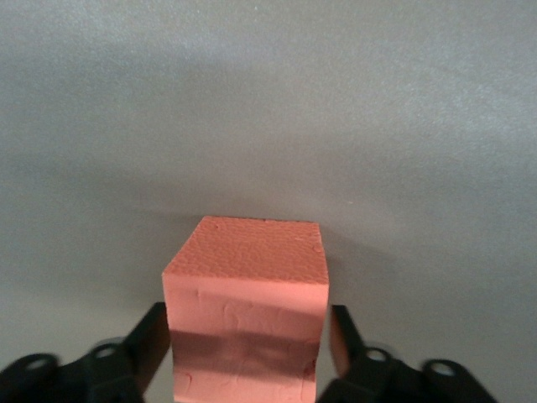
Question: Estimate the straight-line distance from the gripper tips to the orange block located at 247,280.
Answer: 64 millimetres

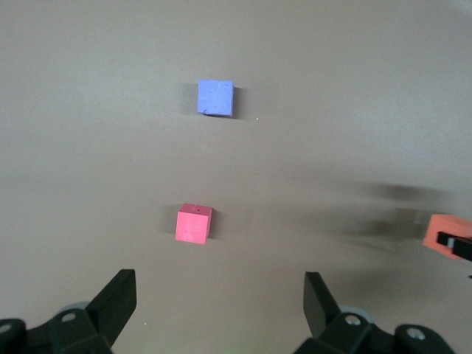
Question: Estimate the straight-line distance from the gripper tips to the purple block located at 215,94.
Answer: 408 millimetres

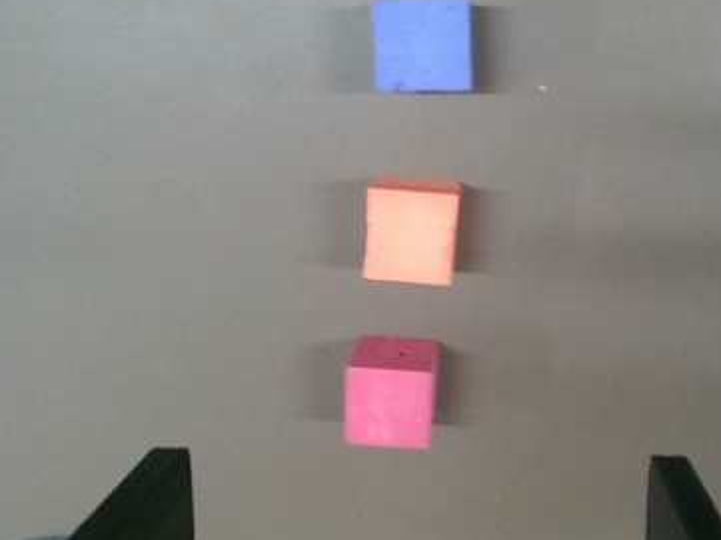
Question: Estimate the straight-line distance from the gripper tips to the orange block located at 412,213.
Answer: 356 millimetres

